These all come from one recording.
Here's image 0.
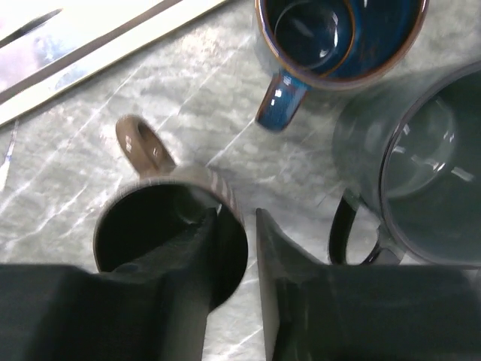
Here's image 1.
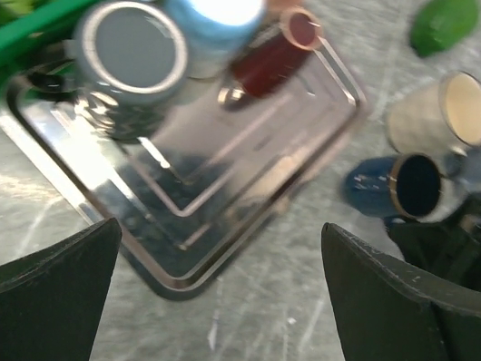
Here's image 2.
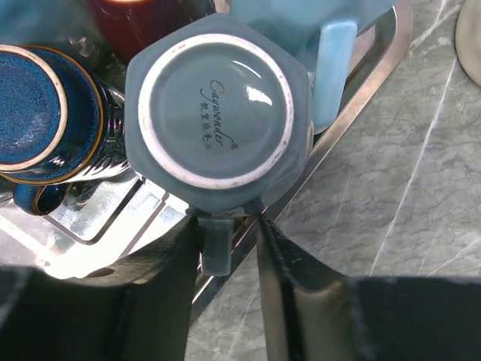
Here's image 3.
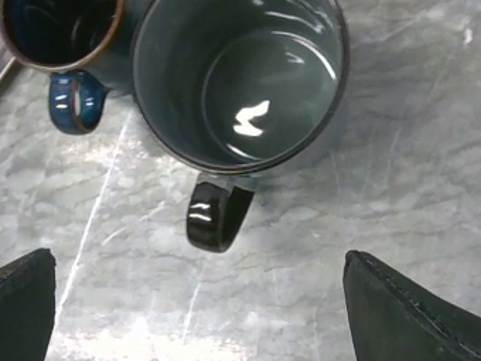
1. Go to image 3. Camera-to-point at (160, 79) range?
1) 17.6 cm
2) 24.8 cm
2) 24.8 cm
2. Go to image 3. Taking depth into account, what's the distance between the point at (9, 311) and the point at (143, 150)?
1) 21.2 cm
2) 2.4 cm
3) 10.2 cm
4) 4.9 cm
1) 21.2 cm
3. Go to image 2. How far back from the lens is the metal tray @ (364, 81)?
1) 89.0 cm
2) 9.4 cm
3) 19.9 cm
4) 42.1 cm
3) 19.9 cm
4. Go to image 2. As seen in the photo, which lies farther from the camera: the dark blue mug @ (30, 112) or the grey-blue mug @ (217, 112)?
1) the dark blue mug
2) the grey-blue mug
1) the dark blue mug
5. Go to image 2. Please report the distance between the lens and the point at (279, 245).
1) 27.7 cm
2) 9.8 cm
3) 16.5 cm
2) 9.8 cm
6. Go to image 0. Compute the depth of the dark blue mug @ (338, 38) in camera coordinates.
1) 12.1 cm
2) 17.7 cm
2) 17.7 cm
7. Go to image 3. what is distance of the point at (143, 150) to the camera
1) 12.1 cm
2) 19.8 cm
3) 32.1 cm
3) 32.1 cm
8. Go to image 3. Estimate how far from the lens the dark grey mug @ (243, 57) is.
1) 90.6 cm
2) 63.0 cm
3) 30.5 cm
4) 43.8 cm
3) 30.5 cm
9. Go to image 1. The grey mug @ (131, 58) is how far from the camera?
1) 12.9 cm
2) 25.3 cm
2) 25.3 cm
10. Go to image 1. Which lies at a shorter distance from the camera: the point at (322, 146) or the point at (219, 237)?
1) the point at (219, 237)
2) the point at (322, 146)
1) the point at (219, 237)
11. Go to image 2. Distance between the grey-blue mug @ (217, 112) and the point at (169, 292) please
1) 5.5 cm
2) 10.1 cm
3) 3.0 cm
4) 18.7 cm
1) 5.5 cm
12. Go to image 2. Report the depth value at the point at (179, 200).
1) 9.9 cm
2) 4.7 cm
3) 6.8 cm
1) 9.9 cm
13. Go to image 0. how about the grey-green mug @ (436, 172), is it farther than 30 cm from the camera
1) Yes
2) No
2) No
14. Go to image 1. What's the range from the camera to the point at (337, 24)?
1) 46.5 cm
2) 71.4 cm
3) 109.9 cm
1) 46.5 cm
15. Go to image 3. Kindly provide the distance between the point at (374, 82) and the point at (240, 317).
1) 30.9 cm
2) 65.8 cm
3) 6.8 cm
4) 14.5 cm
4) 14.5 cm
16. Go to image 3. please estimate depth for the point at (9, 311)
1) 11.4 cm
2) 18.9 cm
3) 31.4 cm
1) 11.4 cm
